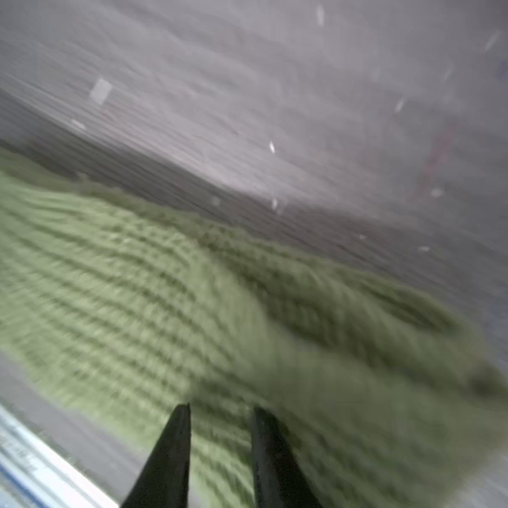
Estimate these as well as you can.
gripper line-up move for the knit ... left by 0.016m; up by 0.020m
